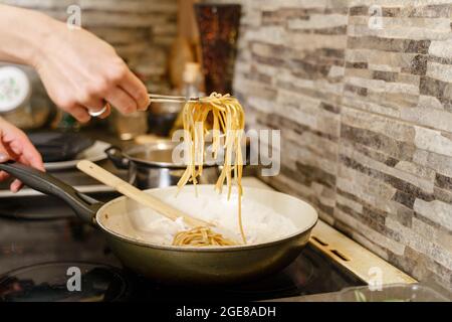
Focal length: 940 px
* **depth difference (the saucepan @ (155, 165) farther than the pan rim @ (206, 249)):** 0.33 m.
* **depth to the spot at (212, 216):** 1.33 m.
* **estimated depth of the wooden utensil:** 1.26 m.
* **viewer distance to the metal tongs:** 1.16 m.
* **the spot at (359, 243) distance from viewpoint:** 1.28 m.
